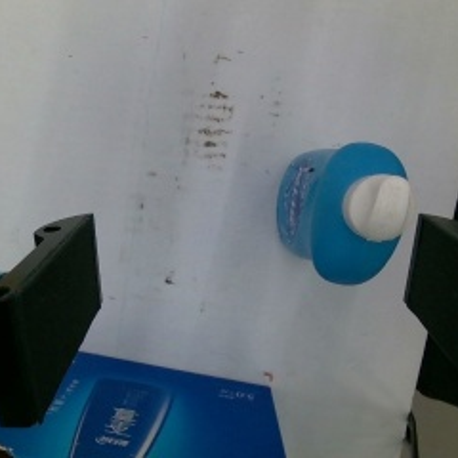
Moving the white cap @ (378, 203) toward the box @ (132, 409): is that a move to the left or to the right in this view?
A. right
B. left
B. left
On screen, is the box @ (132, 409) positioned down or up compared with the white cap @ (378, 203)?
A. up
B. down
B. down
Estimate the width of the white cap @ (378, 203): is it below 1.3 centimeters?
A. Yes
B. No
B. No
Would getting the white cap @ (378, 203) to the box @ (132, 409) involve moving it closer to the camera or farther from the camera?
A. closer
B. farther
B. farther
